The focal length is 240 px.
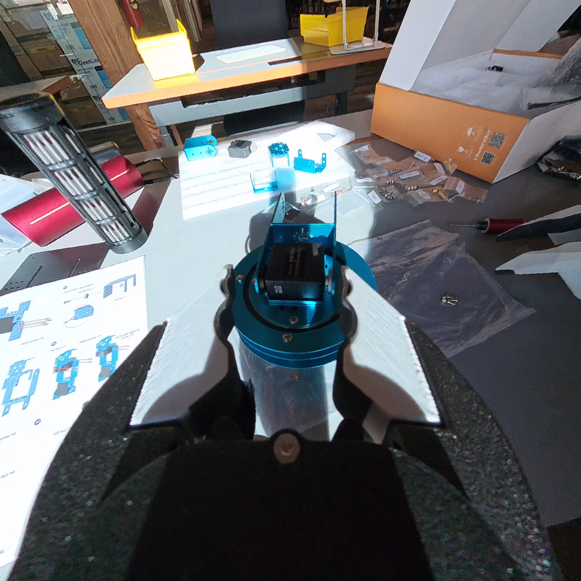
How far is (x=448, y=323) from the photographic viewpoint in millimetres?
243

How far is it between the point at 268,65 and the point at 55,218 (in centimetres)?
109.8

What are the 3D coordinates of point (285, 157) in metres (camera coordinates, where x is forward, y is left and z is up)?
(0.496, 0.011, 0.271)

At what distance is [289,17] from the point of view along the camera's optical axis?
4639 millimetres

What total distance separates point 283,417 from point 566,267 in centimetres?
26.4

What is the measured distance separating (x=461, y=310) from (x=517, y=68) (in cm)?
62.0

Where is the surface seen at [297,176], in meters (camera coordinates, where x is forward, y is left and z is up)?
(0.448, -0.012, 0.210)

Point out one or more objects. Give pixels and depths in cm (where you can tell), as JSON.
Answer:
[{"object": "blue turntable", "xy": [301, 317], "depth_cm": 17.6}, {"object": "red case", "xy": [63, 204]}, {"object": "orange-and-white box", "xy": [446, 126], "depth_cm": 39.6}, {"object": "black mesh cylinder", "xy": [72, 179]}, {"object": "printed instruction sheet", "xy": [72, 333], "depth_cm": 27.8}]

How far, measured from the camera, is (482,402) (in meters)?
0.065

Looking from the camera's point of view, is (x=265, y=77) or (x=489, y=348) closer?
(x=489, y=348)

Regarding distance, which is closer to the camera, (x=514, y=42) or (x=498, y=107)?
(x=498, y=107)

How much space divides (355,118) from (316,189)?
0.336 meters

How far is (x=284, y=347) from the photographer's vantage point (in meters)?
0.164

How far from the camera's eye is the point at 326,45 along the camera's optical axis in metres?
1.158

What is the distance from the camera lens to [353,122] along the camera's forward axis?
584 millimetres

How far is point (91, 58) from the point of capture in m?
2.793

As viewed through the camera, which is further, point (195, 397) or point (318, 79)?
point (318, 79)

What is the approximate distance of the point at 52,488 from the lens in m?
0.049
